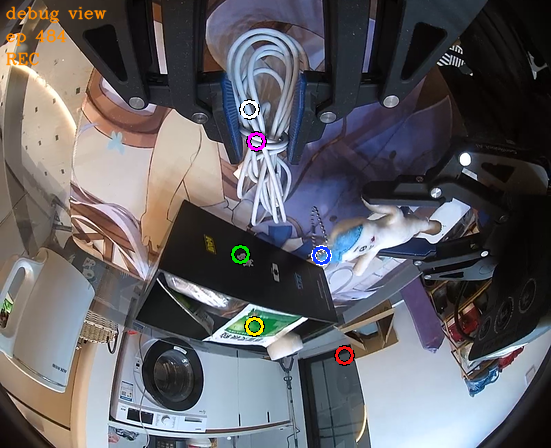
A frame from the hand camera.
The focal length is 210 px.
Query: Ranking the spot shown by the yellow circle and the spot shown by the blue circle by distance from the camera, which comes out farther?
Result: the spot shown by the yellow circle
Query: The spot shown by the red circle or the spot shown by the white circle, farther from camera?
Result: the spot shown by the red circle
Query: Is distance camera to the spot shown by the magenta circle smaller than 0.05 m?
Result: no
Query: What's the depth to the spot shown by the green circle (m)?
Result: 0.170 m
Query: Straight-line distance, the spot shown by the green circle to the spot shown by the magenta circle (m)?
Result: 0.098 m
